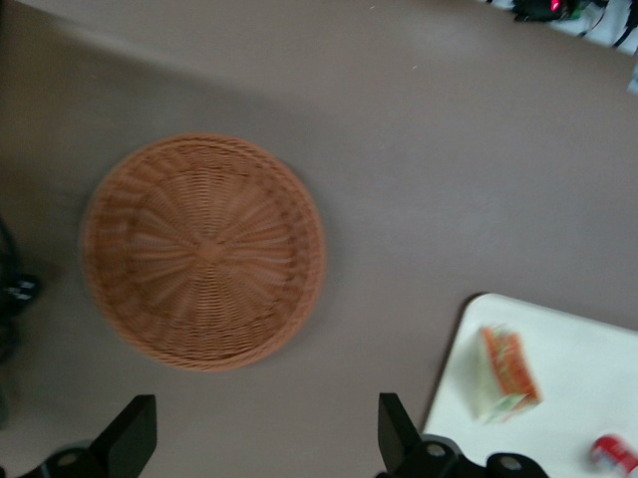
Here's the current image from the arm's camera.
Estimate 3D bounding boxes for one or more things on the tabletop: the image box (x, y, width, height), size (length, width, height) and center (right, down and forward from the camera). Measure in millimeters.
- round wicker basket: [83, 133, 242, 237], [282, 282, 54], [-142, 20, 492] mm

